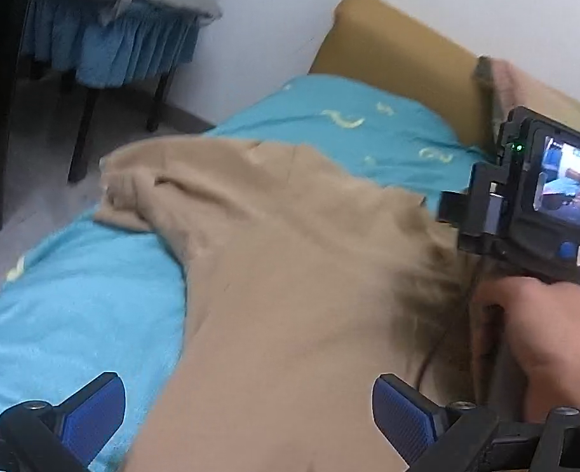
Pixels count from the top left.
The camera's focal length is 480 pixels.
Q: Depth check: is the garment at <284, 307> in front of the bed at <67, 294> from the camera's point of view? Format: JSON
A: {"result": false}
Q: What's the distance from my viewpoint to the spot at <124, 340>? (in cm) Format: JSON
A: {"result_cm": 25.3}
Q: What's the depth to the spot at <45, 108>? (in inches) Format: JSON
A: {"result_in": 44.8}
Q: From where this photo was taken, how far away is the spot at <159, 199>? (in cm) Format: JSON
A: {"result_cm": 34.6}
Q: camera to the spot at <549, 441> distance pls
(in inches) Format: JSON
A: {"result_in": 3.1}
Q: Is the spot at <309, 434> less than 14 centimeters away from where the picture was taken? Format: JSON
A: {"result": false}
